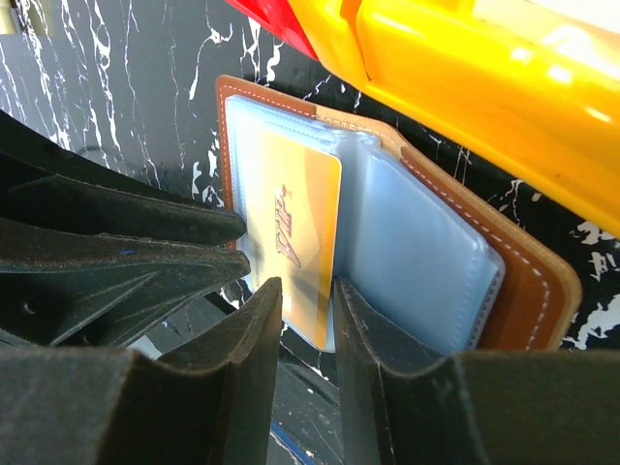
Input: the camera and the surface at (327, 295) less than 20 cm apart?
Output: yes
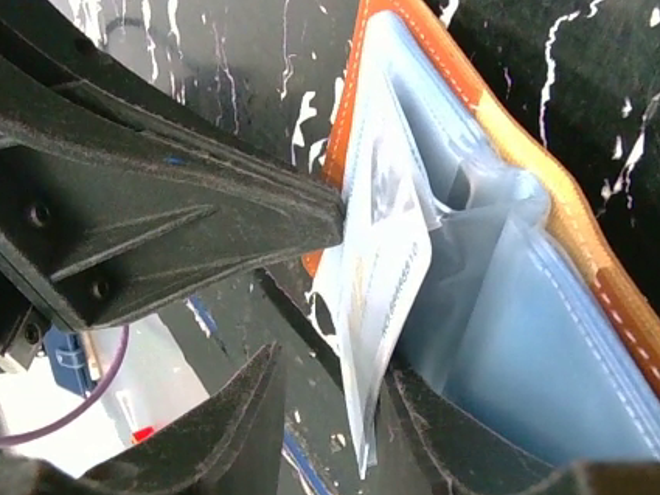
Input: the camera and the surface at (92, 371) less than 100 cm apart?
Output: yes
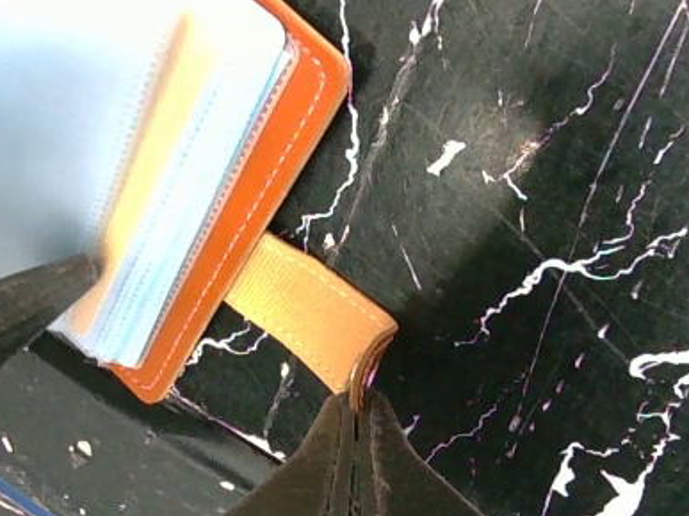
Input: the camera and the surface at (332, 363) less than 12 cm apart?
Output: no
